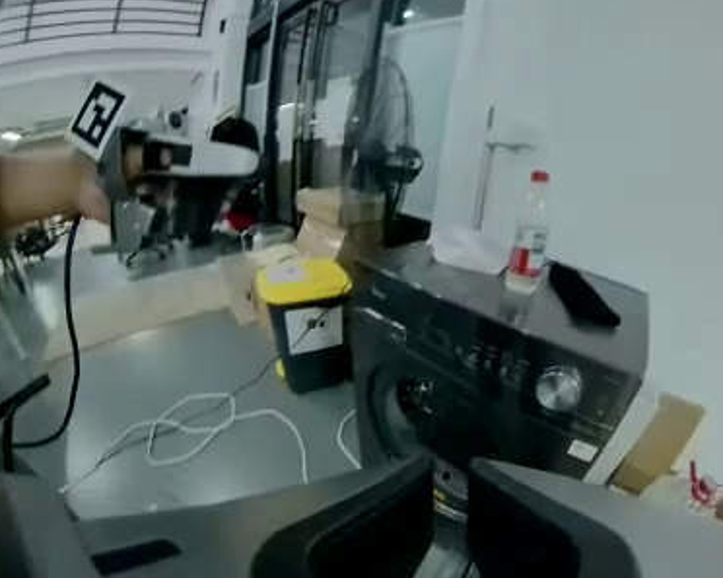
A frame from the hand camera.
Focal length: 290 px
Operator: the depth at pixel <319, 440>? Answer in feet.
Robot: 4ft
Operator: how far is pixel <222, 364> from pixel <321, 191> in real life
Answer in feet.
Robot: 4ft
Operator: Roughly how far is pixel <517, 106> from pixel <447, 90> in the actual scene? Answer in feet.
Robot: 2ft
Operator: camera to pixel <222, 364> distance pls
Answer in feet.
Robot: 5ft
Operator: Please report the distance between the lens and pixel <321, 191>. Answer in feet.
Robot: 6ft
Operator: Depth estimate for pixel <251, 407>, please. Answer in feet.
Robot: 4ft
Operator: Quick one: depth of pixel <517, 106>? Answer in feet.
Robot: 3ft
